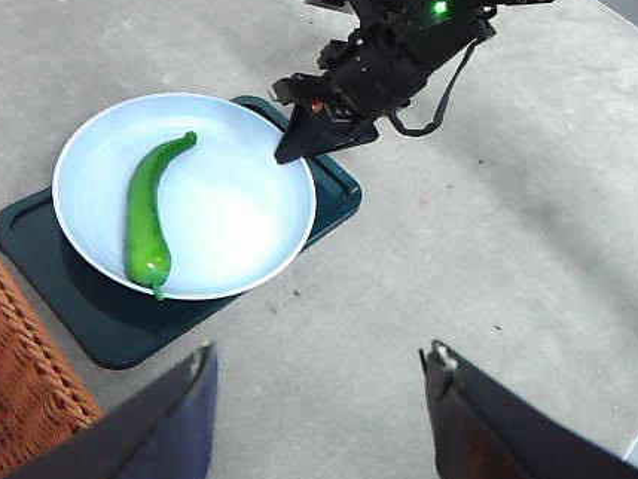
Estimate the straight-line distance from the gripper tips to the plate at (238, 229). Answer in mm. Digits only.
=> 424
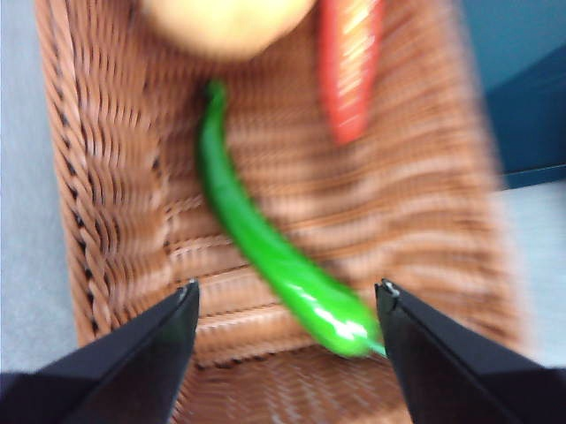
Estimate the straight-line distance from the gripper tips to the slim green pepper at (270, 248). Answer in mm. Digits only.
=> 66
